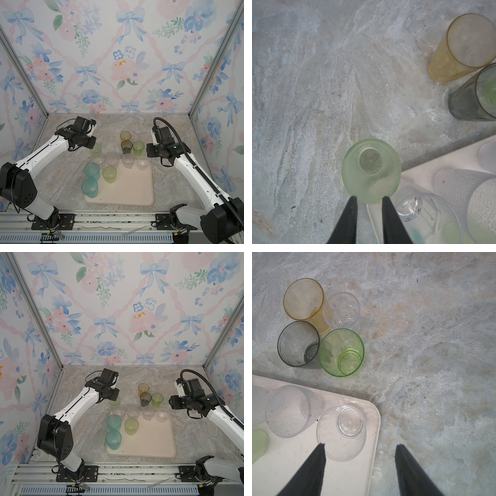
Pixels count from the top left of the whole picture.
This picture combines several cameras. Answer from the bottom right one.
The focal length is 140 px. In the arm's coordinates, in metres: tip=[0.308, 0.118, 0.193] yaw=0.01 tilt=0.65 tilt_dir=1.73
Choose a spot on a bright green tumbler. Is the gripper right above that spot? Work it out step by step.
Bright green tumbler: pixel (341, 351)
Where the gripper would land: (369, 418)
Error right in the picture ≈ -0.056 m
Error up in the picture ≈ 0.128 m
Picture right, in the arm's axes = (cos(yaw), sin(yaw)) = (cos(0.01), sin(0.01)) = (1.000, 0.010)
Picture up, in the arm's axes = (-sin(yaw), cos(yaw)) = (-0.010, 1.000)
Move = error right × picture right + error up × picture up = -0.056 × (1.000, 0.010) + 0.128 × (-0.010, 1.000) = (-0.057, 0.127) m
New position = tip + move = (0.308, 0.118) + (-0.057, 0.127) = (0.251, 0.245) m
Length of the move = √((-0.057)² + 0.127²) = 0.139 m
Lined up (within 0.02 m)? 0.139 ≥ 0.02, so no
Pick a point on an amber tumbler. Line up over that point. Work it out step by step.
Amber tumbler: pixel (303, 299)
Where the gripper would land: (369, 418)
Error right in the picture ≈ -0.113 m
Error up in the picture ≈ 0.201 m
Picture right, in the arm's axes = (cos(yaw), sin(yaw)) = (cos(0.01), sin(0.01)) = (1.000, 0.010)
Picture up, in the arm's axes = (-sin(yaw), cos(yaw)) = (-0.010, 1.000)
Move = error right × picture right + error up × picture up = -0.113 × (1.000, 0.010) + 0.201 × (-0.010, 1.000) = (-0.115, 0.200) m
New position = tip + move = (0.308, 0.118) + (-0.115, 0.200) = (0.193, 0.318) m
Length of the move = √((-0.115)² + 0.200²) = 0.231 m
Already lined up (within 0.02 m)? 0.231 ≥ 0.02, so no
